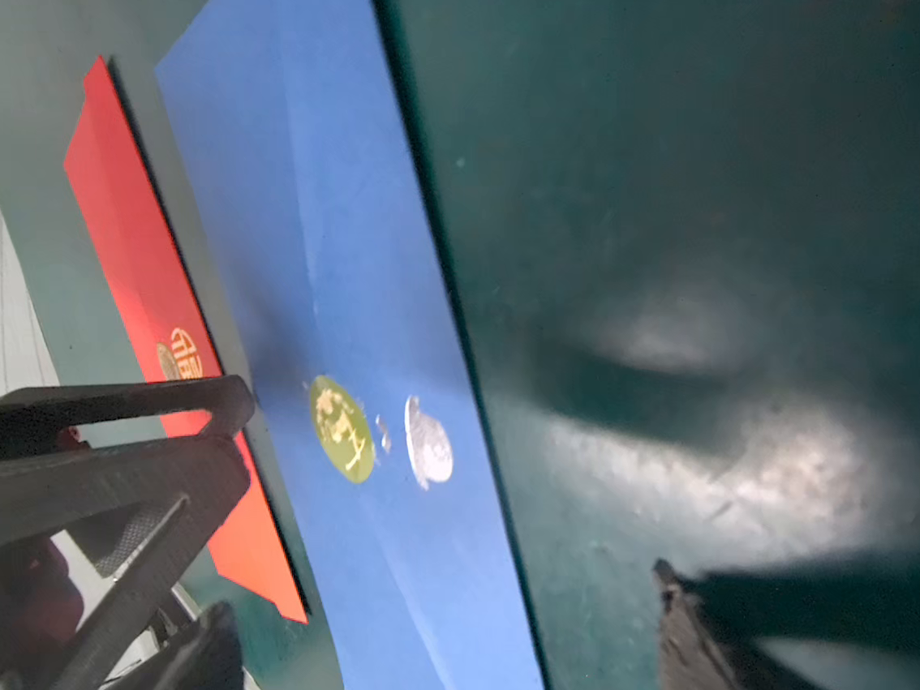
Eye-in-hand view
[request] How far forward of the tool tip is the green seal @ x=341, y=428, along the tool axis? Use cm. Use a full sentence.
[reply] Depth-wise, along the approach, the green seal @ x=341, y=428 lies in front of the fingers by 6.6 centimetres.
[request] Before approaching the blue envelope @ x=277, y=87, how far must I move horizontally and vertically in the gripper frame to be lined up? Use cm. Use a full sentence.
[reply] To center the blue envelope @ x=277, y=87 on the tool axis, the gripper moves 4.1 centimetres to the left and 7.7 centimetres up.
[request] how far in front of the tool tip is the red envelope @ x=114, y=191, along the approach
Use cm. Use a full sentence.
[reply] For the fingertips to be even with the red envelope @ x=114, y=191, the arm must advance 17.5 centimetres.
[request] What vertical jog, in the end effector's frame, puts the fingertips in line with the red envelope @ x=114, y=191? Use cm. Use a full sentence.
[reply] The TCP, moving up or down in the end effector's frame to center on the red envelope @ x=114, y=191, needs to go 3.1 centimetres up.
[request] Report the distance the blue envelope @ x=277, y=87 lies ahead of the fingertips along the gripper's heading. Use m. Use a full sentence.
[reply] The remaining forward travel before the fingers are even with the blue envelope @ x=277, y=87 is 0.080 metres.
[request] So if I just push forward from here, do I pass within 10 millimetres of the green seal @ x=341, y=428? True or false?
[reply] false
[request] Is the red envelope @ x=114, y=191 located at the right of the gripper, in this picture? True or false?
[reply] false
